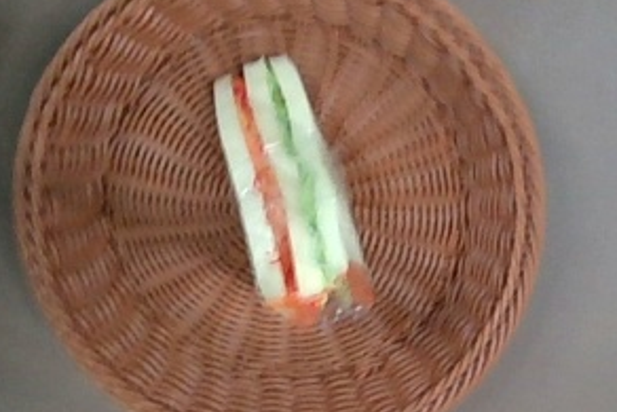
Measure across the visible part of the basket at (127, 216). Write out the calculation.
Actual size ≈ 29.1 cm
Edge pixels: (15, 200), (541, 200)
Size in the image = 541 - 15 = 526 px
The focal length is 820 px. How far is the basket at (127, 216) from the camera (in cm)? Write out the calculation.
Depth = focal length × actual size / size in the image = 820 × 29.1 / 526 = 45.4 cm
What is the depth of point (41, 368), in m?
0.540
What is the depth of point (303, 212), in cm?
39.9
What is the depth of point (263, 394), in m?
0.512
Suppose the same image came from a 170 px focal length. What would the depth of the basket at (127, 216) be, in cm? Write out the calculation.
Depth = focal length × actual size / size in the image = 170 × 29.1 / 526 = 9.4 cm
